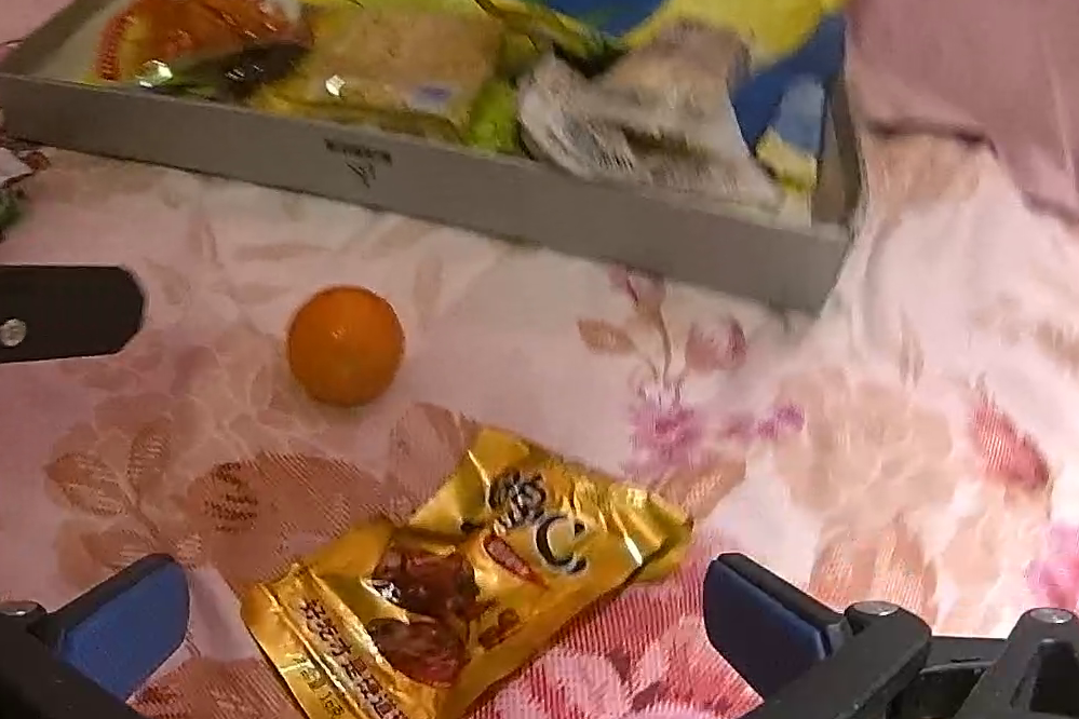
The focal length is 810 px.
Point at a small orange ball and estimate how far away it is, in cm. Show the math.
Position in the image: (342, 337)
Endpoints: (345, 286), (345, 406)
Apparent span = 406 - 286 = 120 px
True span ≈ 3.4 cm
Distance from the camera = focal length * true span / apparent span = 810 * 3.4 / 120 = 22.9 cm
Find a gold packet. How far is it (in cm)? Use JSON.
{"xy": [391, 629], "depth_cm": 19.5}
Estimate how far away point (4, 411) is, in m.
0.230
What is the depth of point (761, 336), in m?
0.251
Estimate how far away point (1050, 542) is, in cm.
20.1
